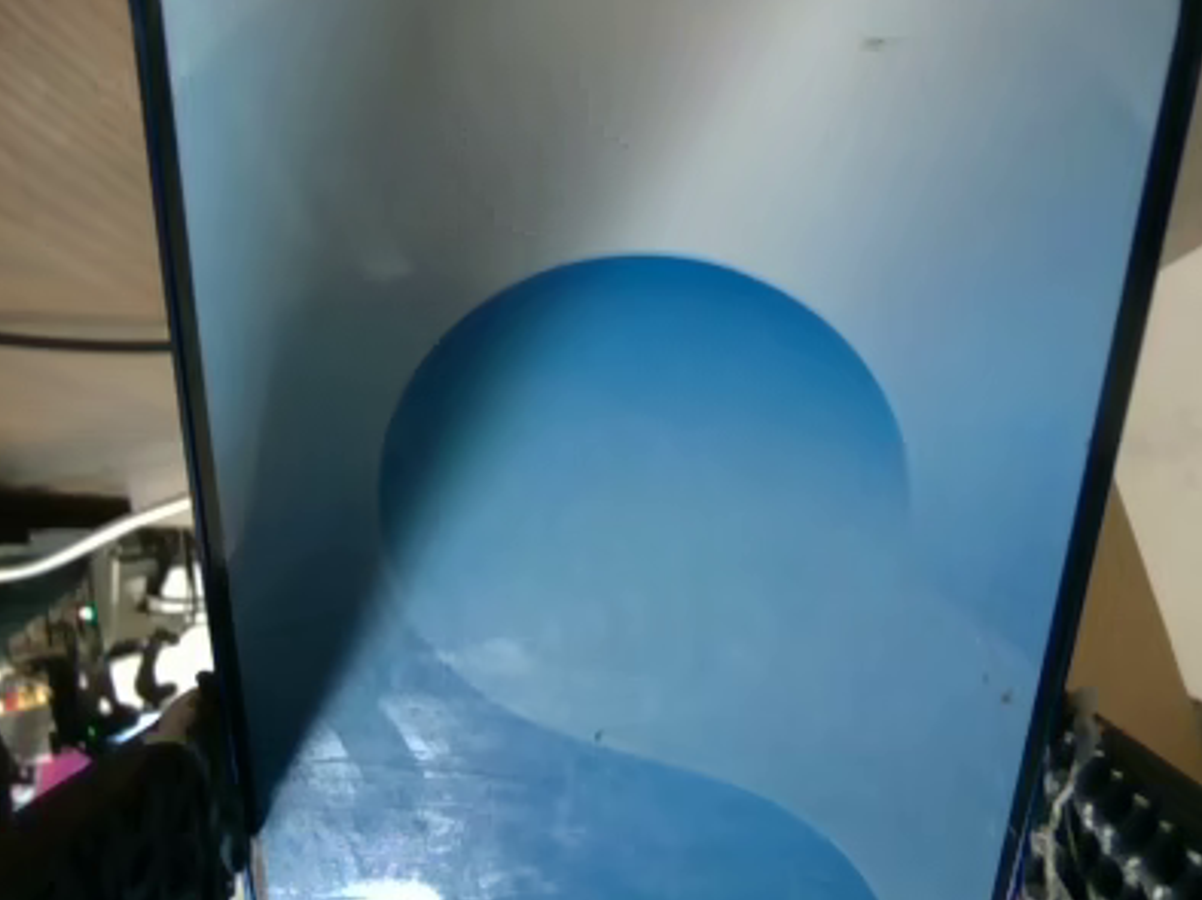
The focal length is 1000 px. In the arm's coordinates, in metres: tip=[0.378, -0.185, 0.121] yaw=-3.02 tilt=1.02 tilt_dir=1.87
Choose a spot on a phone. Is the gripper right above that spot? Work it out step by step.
Phone: pixel (666, 147)
Spot straight below the gripper: (632, 758)
Error right in the image ≈ 0.015 m
Error up in the image ≈ 0.030 m
Image right, in the arm's axes = (cos(yaw), sin(yaw)) = (cos(-3.02), sin(-3.02)) = (-0.993, -0.121)
Image up, in the arm's axes = (-sin(yaw), cos(yaw)) = (0.121, -0.993)
Move = error right × image right + error up × image up = 0.015 × (-0.993, -0.121) + 0.030 × (0.121, -0.993) = (-0.011, -0.032) m
New position = tip + move = (0.378, -0.185) + (-0.011, -0.032) = (0.367, -0.217) m
Length of the move = √((-0.011)² + (-0.032)²) = 0.034 m
Lined up (within 0.02 m)? 0.034 ≥ 0.02, so no
